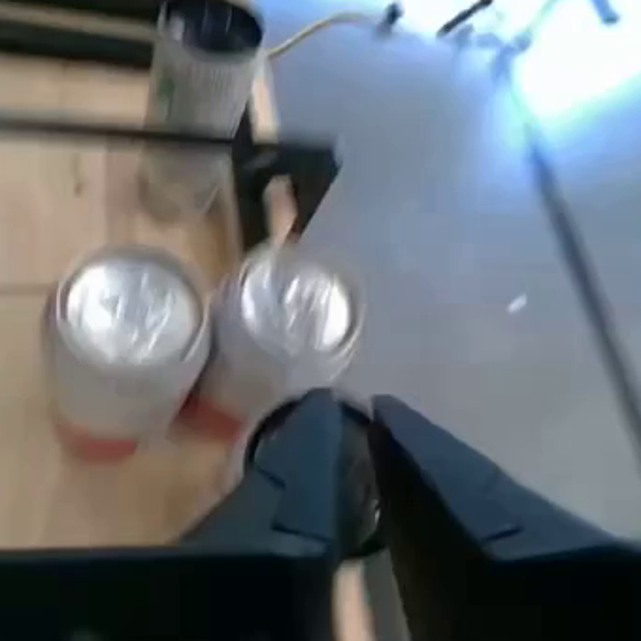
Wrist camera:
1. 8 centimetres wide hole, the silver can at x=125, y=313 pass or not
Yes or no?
yes
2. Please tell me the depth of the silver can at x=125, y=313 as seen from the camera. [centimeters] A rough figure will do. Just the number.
22
